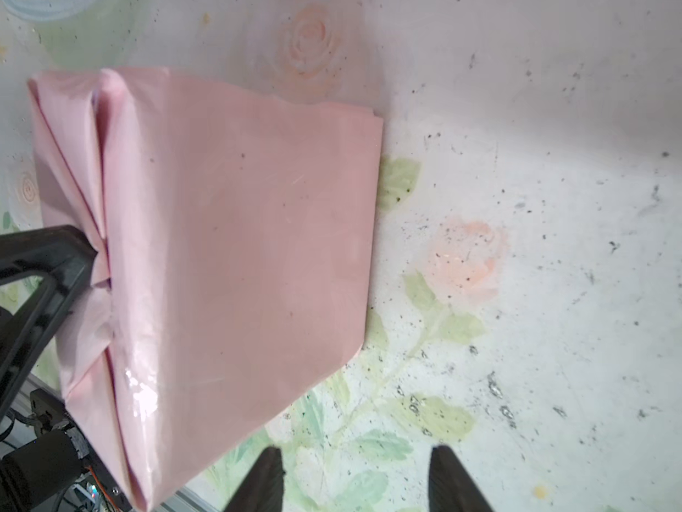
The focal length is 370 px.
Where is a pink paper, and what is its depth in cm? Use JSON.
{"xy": [213, 185], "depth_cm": 12.1}
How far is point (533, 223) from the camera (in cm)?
18.4
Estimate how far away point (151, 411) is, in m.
0.120
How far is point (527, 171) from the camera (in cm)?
18.2
